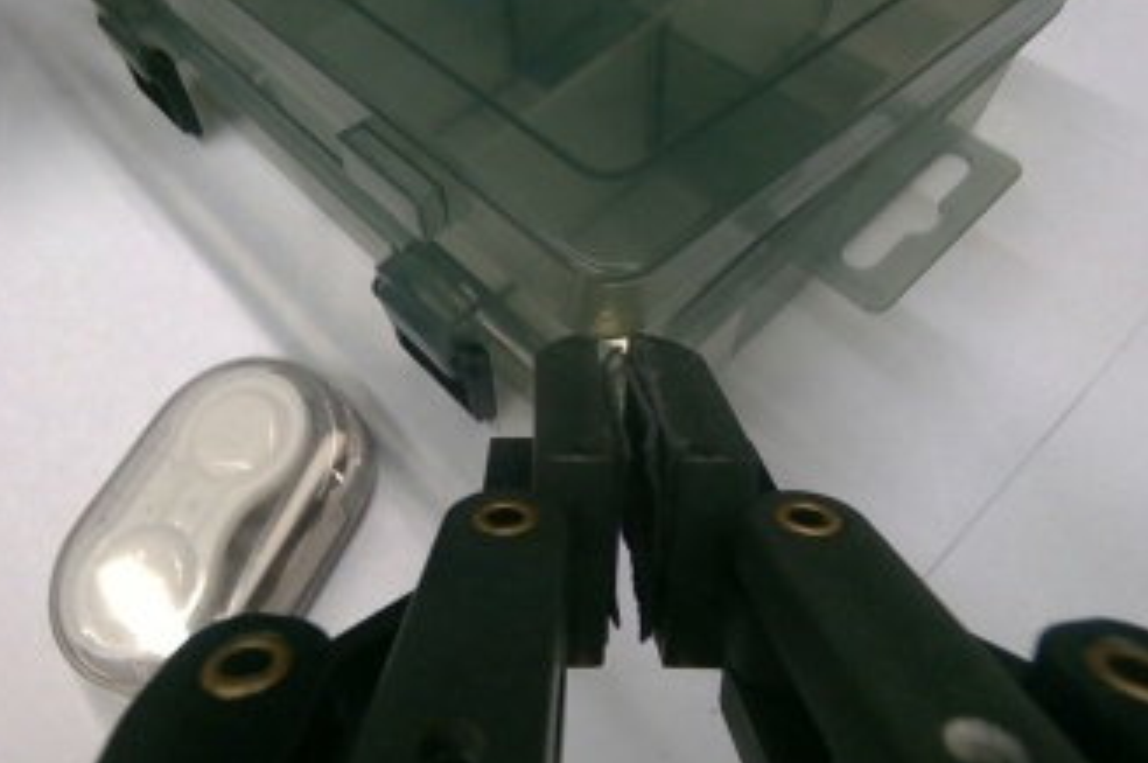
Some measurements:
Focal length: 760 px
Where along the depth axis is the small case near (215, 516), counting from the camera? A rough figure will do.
13 cm

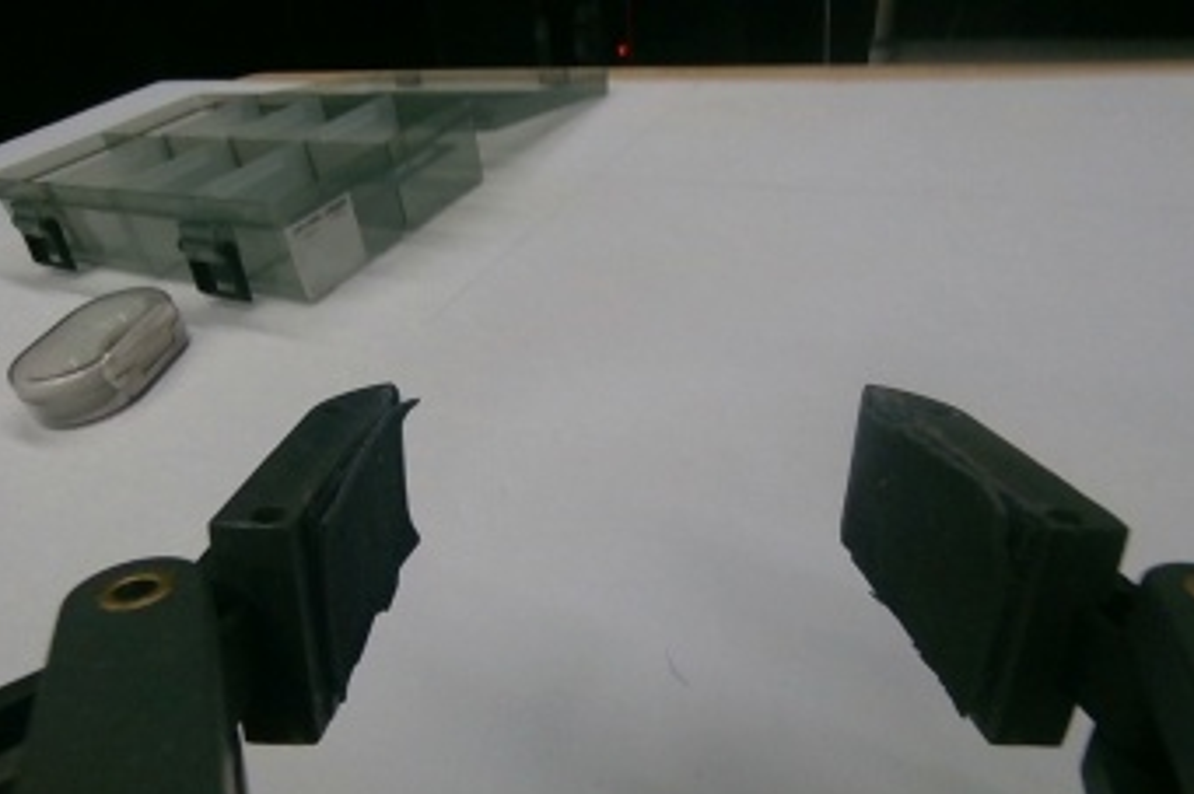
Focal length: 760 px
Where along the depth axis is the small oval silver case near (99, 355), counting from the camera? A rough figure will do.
25 cm

